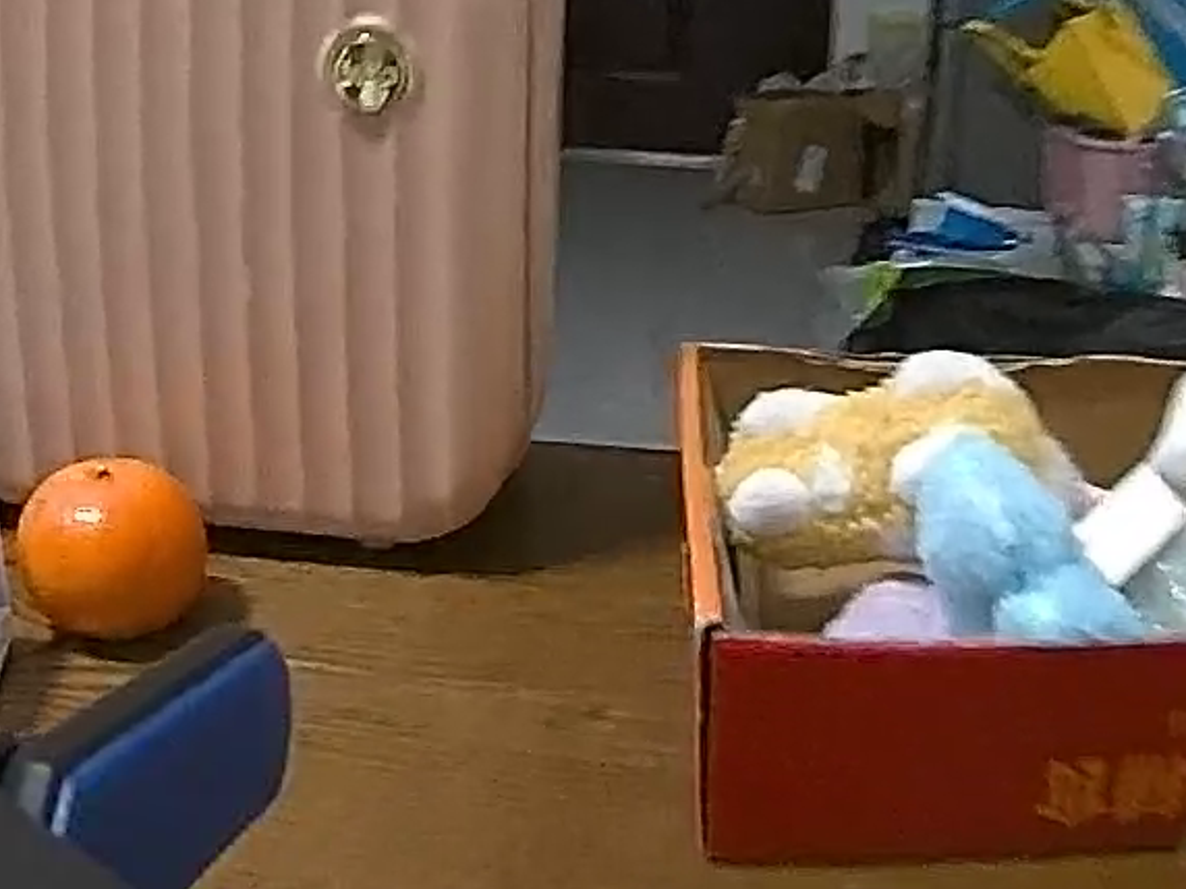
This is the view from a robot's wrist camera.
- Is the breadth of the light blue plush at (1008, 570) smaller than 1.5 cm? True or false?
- false
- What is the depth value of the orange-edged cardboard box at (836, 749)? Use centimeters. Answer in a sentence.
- The photo places the orange-edged cardboard box at (836, 749) at a depth of 36.7 cm.
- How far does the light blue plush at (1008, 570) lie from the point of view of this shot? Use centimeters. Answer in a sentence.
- The camera's distance to the light blue plush at (1008, 570) comes out to 37.5 cm.
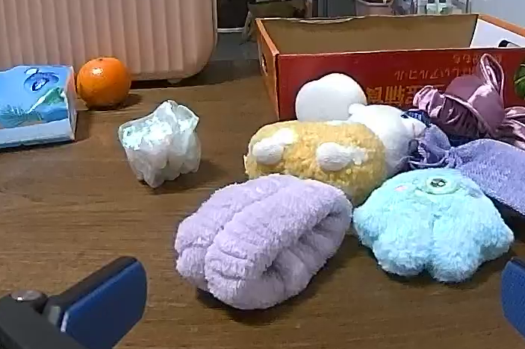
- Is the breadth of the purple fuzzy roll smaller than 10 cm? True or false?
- true
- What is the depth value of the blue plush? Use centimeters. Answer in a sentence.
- The photo places the blue plush at a depth of 31.3 cm.
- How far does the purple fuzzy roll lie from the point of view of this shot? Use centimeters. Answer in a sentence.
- The camera's distance to the purple fuzzy roll comes out to 27.2 cm.
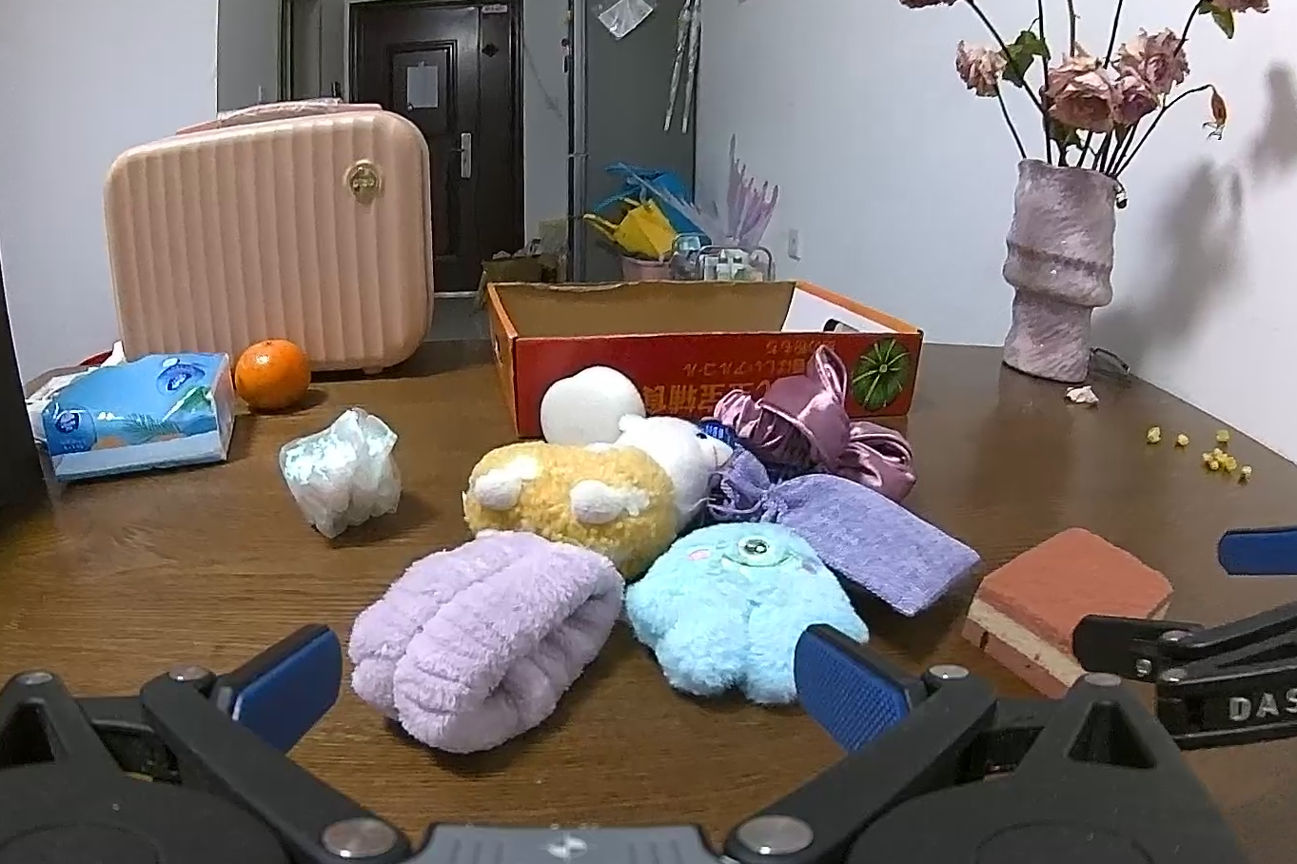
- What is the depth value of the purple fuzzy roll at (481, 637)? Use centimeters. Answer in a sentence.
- The photo places the purple fuzzy roll at (481, 637) at a depth of 22.0 cm.
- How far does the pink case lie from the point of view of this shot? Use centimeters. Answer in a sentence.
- The camera's distance to the pink case comes out to 54.6 cm.
